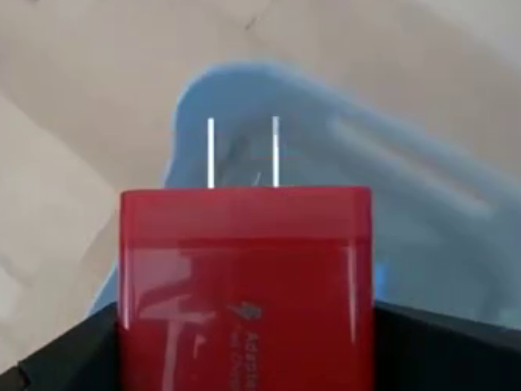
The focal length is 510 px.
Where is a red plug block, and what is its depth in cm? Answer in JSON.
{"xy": [245, 334], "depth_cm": 8.7}
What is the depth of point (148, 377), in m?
0.089
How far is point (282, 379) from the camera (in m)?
0.086
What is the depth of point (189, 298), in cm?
8.9
